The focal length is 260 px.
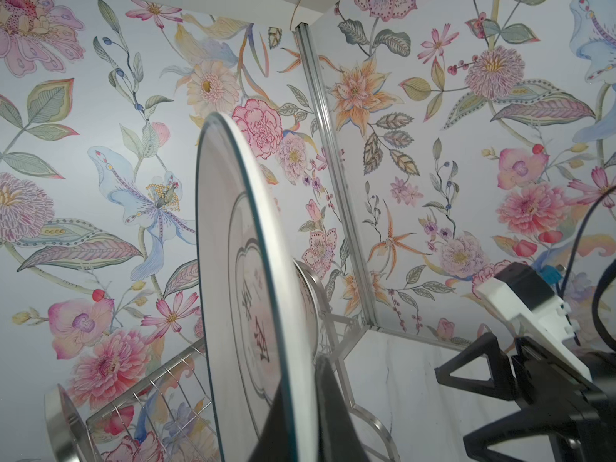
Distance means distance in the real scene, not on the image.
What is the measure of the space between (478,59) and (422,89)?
0.402 feet

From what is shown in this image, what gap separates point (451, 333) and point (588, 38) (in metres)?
0.70

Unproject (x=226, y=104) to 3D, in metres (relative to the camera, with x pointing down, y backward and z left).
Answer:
(-0.288, -0.626, 0.199)

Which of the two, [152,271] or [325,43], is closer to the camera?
[152,271]

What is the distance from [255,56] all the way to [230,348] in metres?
0.72

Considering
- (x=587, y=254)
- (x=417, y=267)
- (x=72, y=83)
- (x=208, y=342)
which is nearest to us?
(x=208, y=342)

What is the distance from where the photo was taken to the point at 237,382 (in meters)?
0.19

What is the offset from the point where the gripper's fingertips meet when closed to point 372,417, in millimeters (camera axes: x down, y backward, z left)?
(244, -349, -109)

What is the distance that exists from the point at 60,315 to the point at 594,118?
973 mm

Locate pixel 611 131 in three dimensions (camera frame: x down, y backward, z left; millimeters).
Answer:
(-167, -461, -545)

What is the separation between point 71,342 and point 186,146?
0.39 meters

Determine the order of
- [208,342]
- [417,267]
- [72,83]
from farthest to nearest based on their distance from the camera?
[417,267], [72,83], [208,342]

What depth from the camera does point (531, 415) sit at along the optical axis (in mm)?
198

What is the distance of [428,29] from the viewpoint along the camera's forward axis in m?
0.59

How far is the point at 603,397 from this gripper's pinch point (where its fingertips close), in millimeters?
245

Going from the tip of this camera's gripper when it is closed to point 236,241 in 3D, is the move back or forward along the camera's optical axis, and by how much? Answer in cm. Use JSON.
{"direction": "forward", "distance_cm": 7.6}

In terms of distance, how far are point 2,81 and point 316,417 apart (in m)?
0.60

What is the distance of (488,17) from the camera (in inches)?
20.39

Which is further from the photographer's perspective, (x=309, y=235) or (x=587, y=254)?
(x=309, y=235)

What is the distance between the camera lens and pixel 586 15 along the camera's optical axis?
43.7 centimetres

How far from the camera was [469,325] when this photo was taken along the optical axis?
74.9 centimetres

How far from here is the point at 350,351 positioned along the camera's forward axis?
32.83 inches

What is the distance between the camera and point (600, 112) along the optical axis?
0.46 m

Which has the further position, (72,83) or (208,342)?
(72,83)

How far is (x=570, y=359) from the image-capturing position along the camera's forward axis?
220mm

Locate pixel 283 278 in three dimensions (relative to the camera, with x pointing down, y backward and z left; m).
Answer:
(0.012, -0.072, 0.007)

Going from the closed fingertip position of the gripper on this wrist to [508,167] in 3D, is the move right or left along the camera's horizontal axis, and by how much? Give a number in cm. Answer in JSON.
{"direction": "right", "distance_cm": 44.9}
